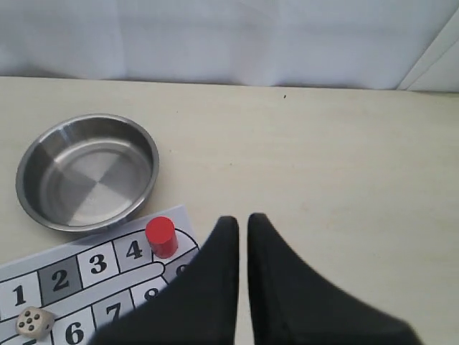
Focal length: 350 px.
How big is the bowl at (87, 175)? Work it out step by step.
Actual size ≈ 17.9 cm
Opposite edges: (16, 173), (157, 173)
Size in pixels = 157 - 16 = 141 px
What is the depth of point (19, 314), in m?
0.413
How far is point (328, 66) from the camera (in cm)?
59.7
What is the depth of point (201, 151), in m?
0.545
